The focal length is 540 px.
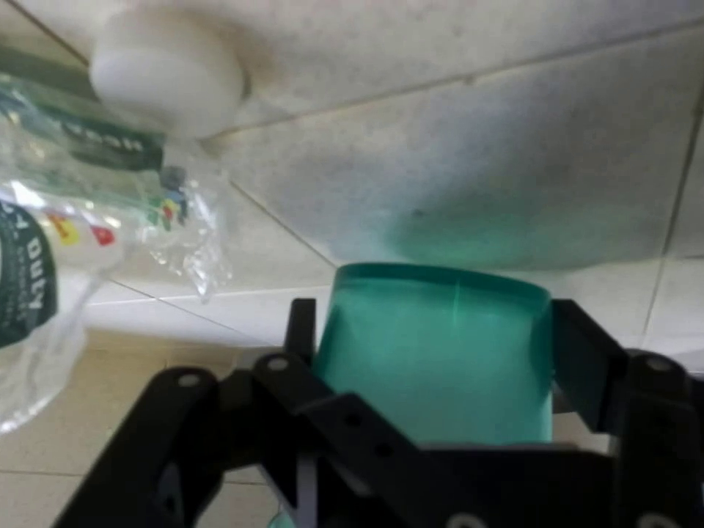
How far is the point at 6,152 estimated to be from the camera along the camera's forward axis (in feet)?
0.353

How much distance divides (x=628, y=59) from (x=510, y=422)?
91mm

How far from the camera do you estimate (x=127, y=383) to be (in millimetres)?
420

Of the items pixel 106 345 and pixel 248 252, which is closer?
pixel 248 252

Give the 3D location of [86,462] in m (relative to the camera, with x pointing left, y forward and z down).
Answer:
(0.201, 0.399, 0.151)

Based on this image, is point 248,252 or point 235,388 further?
point 248,252

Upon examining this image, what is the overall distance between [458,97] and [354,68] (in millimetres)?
21

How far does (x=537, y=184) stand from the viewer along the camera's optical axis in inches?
5.20

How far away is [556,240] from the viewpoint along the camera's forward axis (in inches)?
6.42

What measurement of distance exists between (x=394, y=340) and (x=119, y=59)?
0.095 metres

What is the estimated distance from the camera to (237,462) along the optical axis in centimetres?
11.7

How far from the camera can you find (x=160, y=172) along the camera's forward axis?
11.9cm

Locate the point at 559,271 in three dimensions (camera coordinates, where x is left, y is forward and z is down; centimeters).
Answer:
(-7.2, 18.9, 0.3)

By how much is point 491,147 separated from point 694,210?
2.48 inches

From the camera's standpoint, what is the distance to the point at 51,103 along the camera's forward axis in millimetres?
99

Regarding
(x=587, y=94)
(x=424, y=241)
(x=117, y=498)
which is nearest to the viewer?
(x=117, y=498)

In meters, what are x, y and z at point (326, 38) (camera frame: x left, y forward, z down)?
(0.004, 0.089, -0.037)

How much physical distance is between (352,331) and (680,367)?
7.9 centimetres

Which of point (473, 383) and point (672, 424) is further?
point (473, 383)

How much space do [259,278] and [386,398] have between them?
0.298 ft

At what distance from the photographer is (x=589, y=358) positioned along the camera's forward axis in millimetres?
138

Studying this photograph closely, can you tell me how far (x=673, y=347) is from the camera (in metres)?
0.289

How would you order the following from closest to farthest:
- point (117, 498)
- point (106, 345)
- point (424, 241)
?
point (117, 498) → point (424, 241) → point (106, 345)
